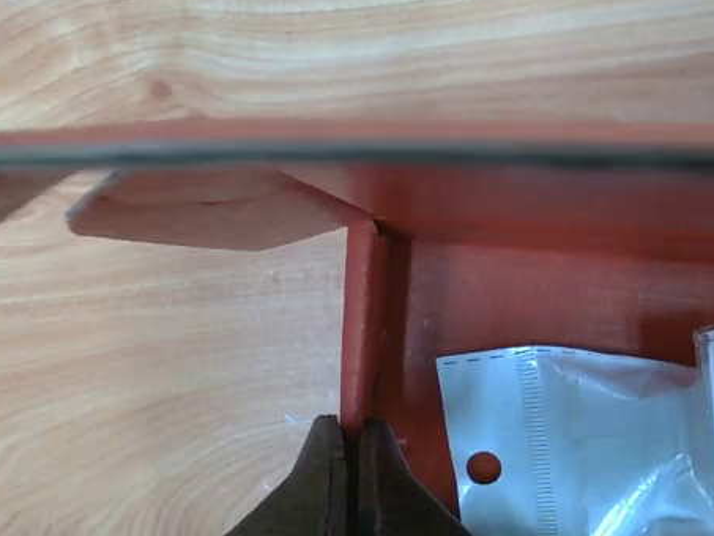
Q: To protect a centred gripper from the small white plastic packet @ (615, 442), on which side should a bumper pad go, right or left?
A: right
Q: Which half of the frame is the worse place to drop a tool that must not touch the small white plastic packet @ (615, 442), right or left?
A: right
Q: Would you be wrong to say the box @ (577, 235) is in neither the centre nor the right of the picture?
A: yes
